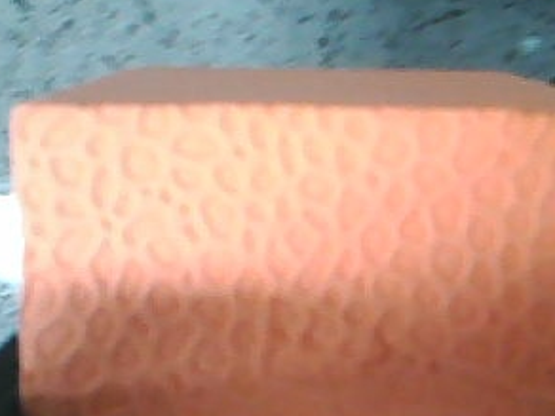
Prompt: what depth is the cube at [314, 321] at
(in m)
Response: It's 0.093 m away.

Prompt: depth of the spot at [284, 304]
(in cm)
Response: 9.3 cm or so.

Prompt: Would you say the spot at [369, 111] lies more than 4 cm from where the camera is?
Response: yes

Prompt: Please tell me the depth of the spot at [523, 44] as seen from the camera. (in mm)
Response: 198 mm.

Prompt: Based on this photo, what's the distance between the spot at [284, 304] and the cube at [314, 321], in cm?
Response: ~0.3 cm

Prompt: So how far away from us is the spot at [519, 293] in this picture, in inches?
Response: About 3.6 in from the camera.

